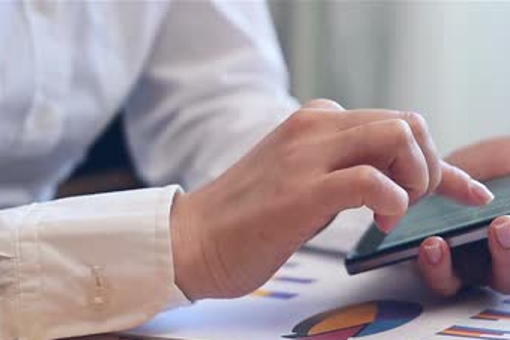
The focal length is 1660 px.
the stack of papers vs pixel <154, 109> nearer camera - The stack of papers
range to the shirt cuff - 0.823 metres
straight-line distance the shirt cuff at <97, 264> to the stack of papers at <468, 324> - 0.186 metres
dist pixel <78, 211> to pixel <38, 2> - 0.279 metres
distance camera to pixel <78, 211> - 0.832 metres
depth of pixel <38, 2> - 1.066 metres
